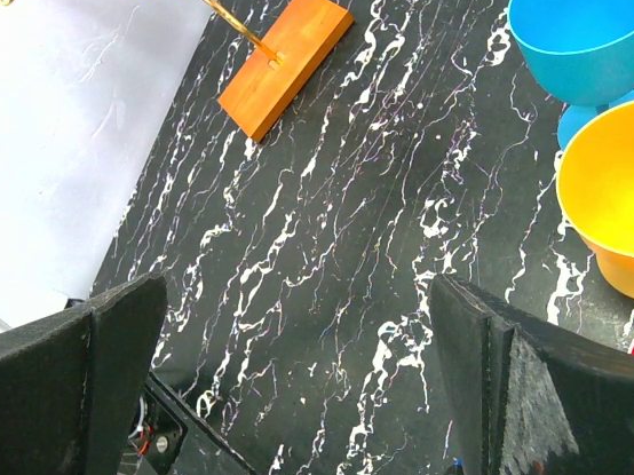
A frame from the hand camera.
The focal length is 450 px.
Prompt: Please estimate how far point (x=374, y=74) lies from point (x=46, y=337). Measure in inches.
Response: 20.7

Prompt: Quick one: depth of point (x=374, y=74)? Measure in inches.
Response: 21.6

Prompt: which one is more distant point (x=46, y=337) or point (x=593, y=283)
Response: point (x=593, y=283)

Prompt: Okay, point (x=528, y=152) versus point (x=444, y=327): which one's closer to the camera?
Response: point (x=444, y=327)

